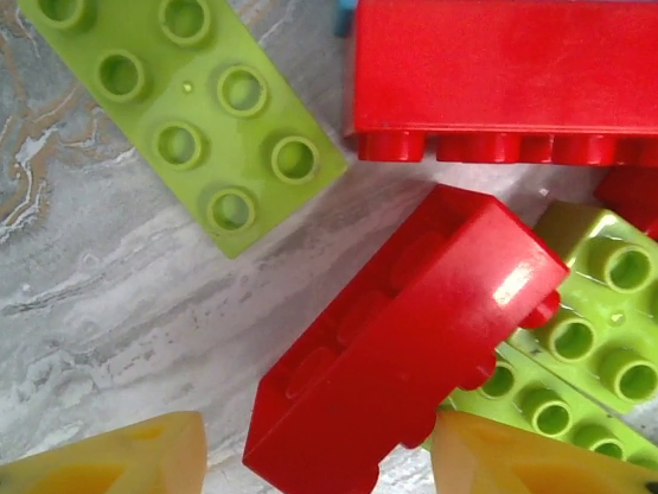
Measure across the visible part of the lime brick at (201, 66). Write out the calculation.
Physical size ~ 3.1 cm
Endpoints: (123, 132), (247, 28)
Size in pixels = sqrt((247 - 123)**2 + (132 - 28)**2) = 162 px
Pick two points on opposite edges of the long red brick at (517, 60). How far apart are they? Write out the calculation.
Physical size ~ 2.4 cm
Endpoints: (515, 161), (519, 0)
Size in pixels = sqrt((519 - 515)**2 + (161 - 0)**2) = 161 px
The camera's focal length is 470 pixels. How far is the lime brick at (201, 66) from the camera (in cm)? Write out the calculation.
Depth = focal length * physical size / size in pixels = 470 * 3.1 / 162 = 9.0 cm
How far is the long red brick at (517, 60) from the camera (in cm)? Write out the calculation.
Depth = focal length * physical size / size in pixels = 470 * 2.4 / 161 = 7.0 cm
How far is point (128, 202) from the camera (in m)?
0.104
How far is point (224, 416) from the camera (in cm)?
11.6
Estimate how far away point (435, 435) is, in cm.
9.0
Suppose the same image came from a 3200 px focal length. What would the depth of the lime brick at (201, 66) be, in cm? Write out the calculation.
Depth = focal length * physical size / size in pixels = 3200 * 3.1 / 162 = 61.2 cm
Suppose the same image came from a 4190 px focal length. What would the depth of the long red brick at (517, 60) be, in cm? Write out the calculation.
Depth = focal length * physical size / size in pixels = 4190 * 2.4 / 161 = 62.5 cm
